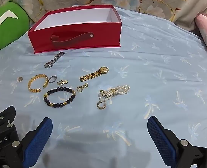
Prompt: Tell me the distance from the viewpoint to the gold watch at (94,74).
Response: 297mm

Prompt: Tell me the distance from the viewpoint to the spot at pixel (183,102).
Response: 237mm

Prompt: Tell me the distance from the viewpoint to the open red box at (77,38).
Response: 343mm

